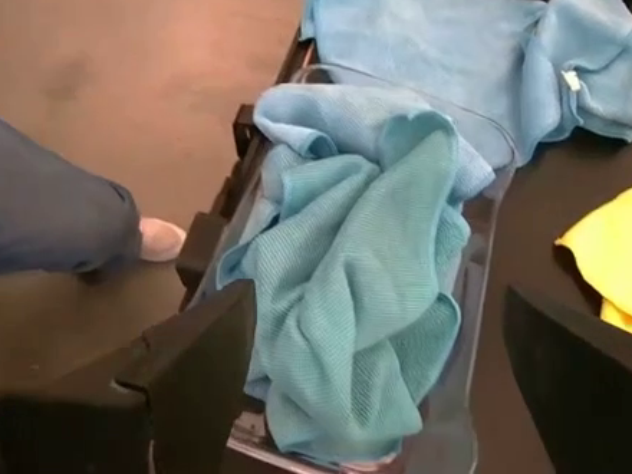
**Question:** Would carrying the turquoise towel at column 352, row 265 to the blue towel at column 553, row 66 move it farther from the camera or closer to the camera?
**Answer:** farther

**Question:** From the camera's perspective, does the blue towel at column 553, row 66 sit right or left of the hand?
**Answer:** right

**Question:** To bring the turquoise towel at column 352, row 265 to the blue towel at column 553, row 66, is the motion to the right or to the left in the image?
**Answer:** right

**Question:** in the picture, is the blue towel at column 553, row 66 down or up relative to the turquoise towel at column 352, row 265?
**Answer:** up

